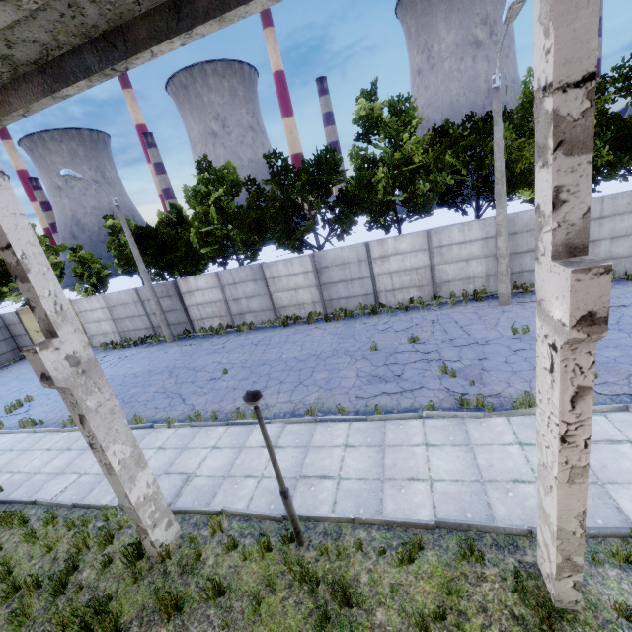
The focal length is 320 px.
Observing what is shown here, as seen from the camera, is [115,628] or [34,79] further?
[115,628]

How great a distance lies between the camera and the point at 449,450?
733cm

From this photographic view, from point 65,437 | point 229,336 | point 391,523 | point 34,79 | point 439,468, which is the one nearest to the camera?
point 34,79

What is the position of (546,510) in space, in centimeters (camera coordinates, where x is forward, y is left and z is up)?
(420, -306, -258)

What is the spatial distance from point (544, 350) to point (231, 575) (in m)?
6.40

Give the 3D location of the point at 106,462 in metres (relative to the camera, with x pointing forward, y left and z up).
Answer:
(5.57, 3.70, -2.58)

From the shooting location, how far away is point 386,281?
16.9m

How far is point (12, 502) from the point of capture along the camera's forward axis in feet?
29.5

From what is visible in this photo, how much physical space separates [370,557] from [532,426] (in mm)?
4861

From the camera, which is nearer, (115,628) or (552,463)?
(552,463)

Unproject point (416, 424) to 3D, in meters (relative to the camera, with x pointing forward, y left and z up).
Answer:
(8.39, -2.66, -2.87)

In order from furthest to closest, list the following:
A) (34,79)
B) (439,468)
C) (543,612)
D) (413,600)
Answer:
(439,468) → (413,600) → (543,612) → (34,79)

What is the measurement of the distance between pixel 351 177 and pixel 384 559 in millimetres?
18955

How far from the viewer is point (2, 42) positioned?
3.12 m

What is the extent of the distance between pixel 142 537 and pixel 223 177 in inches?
766

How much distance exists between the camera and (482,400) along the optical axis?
844 cm

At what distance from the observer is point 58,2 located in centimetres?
281

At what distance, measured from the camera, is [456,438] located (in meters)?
7.61

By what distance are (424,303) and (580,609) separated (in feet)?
41.5

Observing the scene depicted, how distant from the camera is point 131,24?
3.17m

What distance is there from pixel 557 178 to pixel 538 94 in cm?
80

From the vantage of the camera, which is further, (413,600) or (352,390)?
(352,390)

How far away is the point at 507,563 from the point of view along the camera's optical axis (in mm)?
5008
